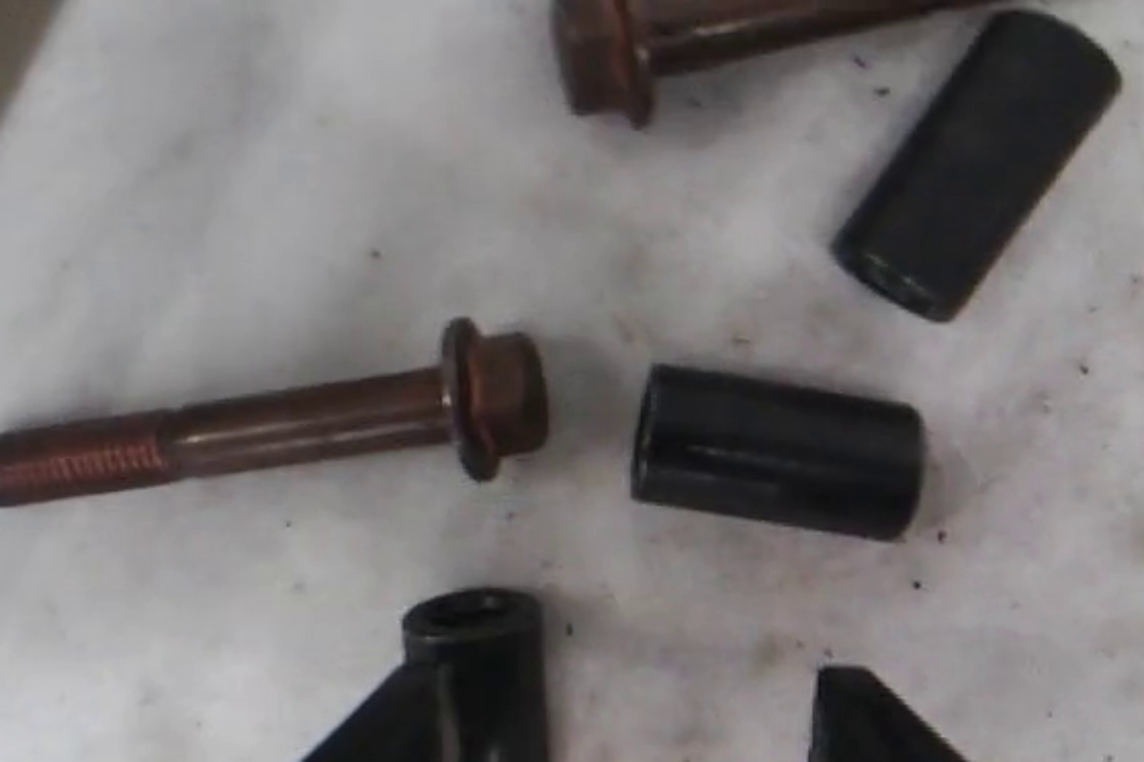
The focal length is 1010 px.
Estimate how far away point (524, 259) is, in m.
0.132
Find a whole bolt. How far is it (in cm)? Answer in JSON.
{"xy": [269, 429], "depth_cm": 12.7}
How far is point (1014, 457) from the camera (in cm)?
13.6
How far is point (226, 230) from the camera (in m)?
0.132
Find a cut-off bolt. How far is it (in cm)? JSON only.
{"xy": [737, 31], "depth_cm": 11.9}
